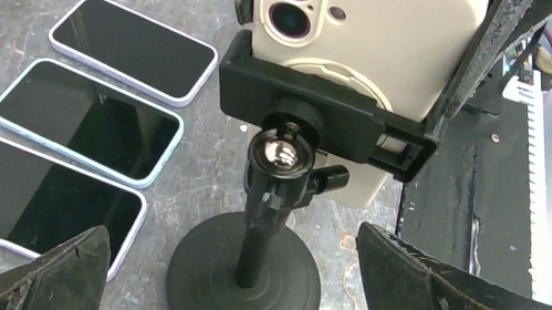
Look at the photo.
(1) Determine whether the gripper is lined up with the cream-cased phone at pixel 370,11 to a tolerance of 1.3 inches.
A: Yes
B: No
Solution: B
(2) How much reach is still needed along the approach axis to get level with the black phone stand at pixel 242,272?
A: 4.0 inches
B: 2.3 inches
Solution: B
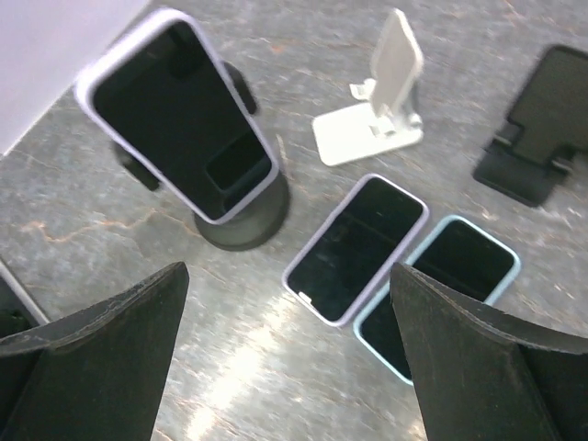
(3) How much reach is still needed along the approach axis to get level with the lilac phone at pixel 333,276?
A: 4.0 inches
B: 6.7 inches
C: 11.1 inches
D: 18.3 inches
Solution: A
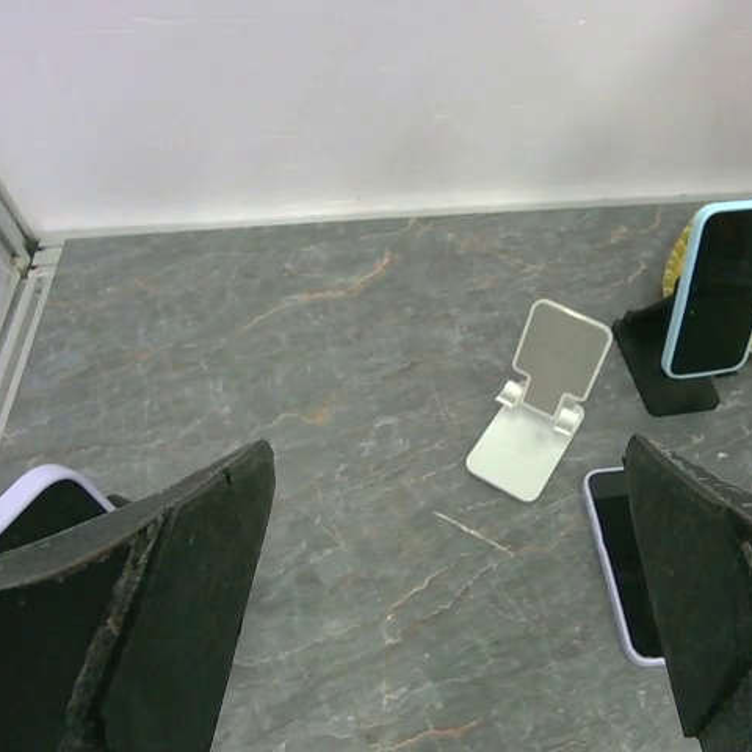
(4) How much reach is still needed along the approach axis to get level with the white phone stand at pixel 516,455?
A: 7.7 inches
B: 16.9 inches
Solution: A
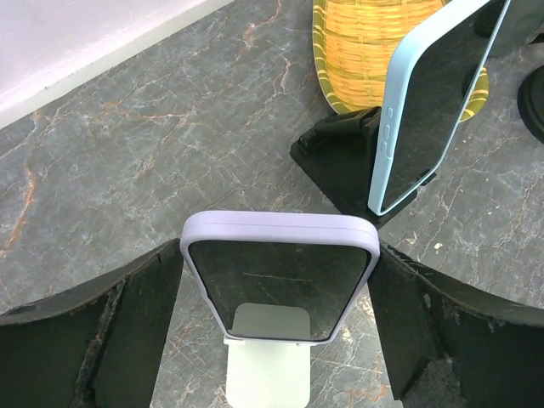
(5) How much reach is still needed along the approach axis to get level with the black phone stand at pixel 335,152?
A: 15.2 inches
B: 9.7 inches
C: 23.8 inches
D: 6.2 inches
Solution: D
